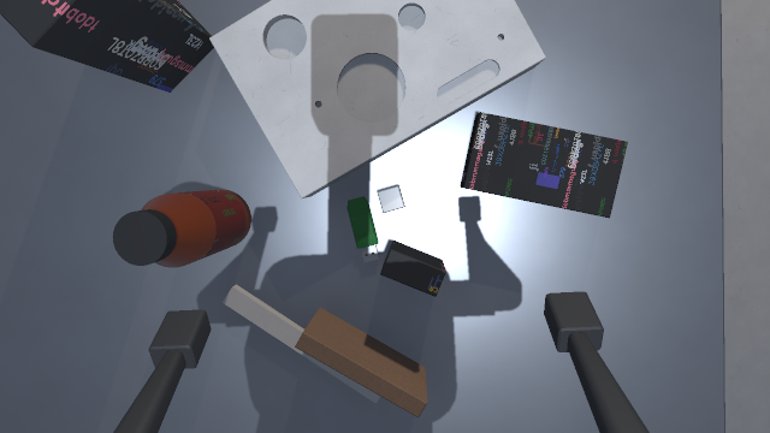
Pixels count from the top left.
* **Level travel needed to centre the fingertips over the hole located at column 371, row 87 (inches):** 3.9 in
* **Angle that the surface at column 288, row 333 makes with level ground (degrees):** 1 deg
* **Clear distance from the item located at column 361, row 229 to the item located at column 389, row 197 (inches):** 0.4 in
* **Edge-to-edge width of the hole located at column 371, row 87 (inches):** 1.9 in
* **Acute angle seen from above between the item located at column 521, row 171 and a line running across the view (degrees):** 12 deg
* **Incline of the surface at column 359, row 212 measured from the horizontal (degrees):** 0 deg
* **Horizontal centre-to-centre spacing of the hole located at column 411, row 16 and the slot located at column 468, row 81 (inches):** 2.3 in
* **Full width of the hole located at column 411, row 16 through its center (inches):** 0.7 in
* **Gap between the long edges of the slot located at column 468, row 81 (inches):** 0.5 in
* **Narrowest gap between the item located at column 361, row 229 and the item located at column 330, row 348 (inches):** 1.9 in
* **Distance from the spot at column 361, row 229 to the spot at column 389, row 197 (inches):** 1.3 in
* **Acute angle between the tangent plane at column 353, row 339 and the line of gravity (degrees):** 0 deg
